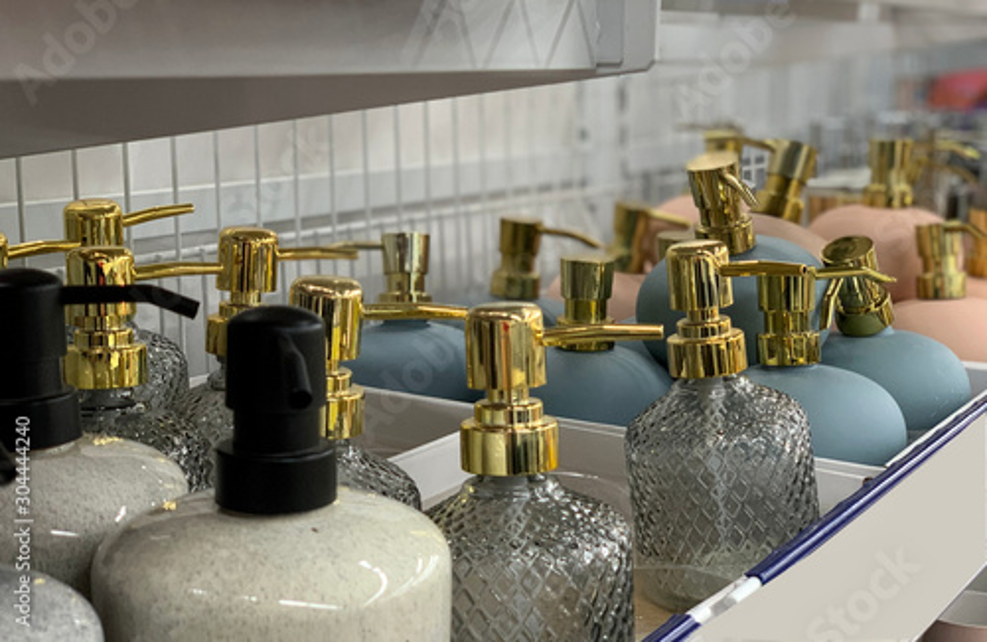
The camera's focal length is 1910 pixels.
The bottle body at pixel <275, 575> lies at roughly 23.4 inches from the camera.
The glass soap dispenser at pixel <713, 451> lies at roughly 33.0 inches from the camera.
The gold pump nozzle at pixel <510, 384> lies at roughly 28.0 inches from the camera.
